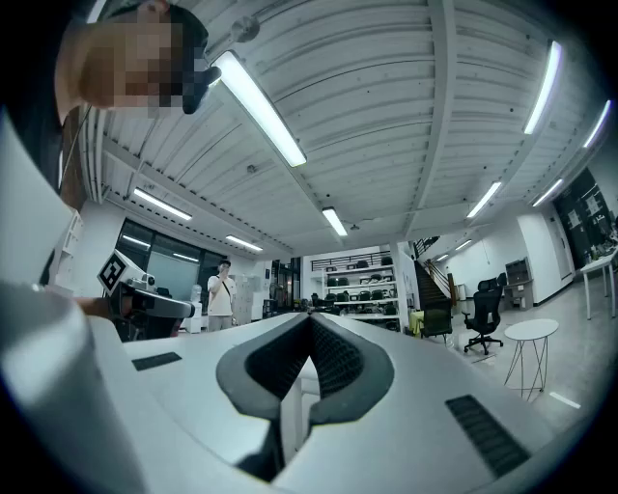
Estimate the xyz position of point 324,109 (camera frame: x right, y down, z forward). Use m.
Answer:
(0.153, -1.396, 1.210)

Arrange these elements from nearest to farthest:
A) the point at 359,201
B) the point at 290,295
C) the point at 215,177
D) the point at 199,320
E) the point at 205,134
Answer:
the point at 205,134 → the point at 215,177 → the point at 359,201 → the point at 199,320 → the point at 290,295

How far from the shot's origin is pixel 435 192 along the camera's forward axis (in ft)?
7.51

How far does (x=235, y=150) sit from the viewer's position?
162.0 cm

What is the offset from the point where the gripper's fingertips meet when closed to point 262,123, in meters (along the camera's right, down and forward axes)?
(-0.418, -1.111, 0.935)

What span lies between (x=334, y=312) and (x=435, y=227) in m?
3.97

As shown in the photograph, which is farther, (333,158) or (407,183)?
(407,183)

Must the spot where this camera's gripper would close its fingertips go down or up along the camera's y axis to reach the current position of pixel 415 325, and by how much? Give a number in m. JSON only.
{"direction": "down", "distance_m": 1.635}

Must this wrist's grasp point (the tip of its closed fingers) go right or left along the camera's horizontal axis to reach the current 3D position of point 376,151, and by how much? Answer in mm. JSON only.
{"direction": "right", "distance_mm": 895}

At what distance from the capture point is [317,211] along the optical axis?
103.81 inches

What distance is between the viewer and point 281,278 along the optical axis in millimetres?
6264

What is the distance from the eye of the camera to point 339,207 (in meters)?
2.97

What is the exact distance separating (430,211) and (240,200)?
428.3cm

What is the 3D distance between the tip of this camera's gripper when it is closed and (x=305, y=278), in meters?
6.33

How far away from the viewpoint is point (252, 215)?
3212 millimetres

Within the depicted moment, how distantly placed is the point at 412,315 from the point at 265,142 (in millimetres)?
4140

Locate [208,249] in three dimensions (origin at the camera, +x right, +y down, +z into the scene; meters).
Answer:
(-3.507, 0.237, 4.412)

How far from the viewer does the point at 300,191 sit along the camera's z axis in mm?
2115

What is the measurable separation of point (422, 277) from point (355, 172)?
269.83 inches

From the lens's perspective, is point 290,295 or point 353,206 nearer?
point 353,206

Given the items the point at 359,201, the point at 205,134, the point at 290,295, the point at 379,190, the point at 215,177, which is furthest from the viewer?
the point at 290,295

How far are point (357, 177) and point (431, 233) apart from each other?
337.5 centimetres

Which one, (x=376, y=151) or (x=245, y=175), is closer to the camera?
(x=376, y=151)

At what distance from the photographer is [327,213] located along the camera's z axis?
96.75 inches

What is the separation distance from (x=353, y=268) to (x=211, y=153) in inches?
160.24

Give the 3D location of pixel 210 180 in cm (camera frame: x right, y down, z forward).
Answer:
(-170.2, -104.9, 208.6)

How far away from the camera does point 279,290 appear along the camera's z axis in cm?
623.1
